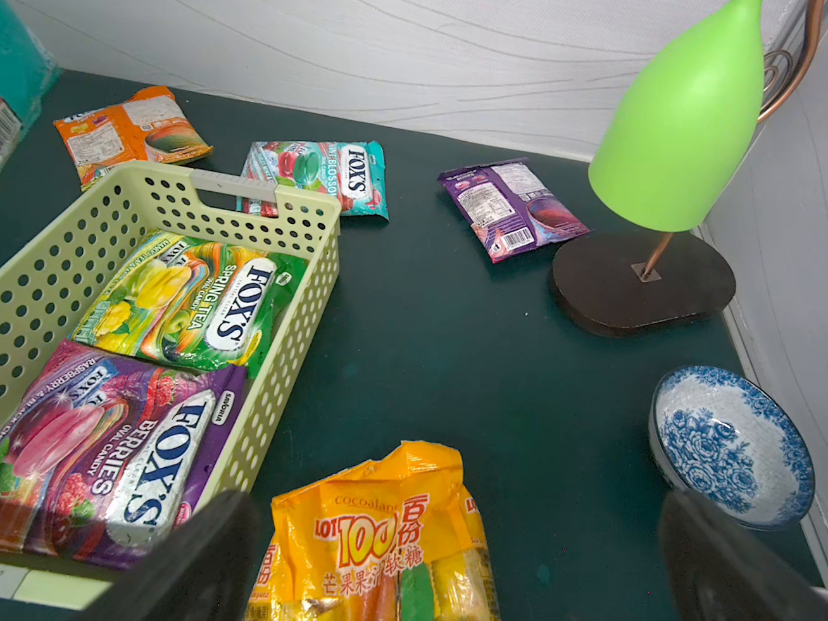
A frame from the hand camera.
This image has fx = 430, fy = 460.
Query: What's the straight-line gap from fingertip to the crinkled orange bag at pixel 372,588?
Result: 189 mm.
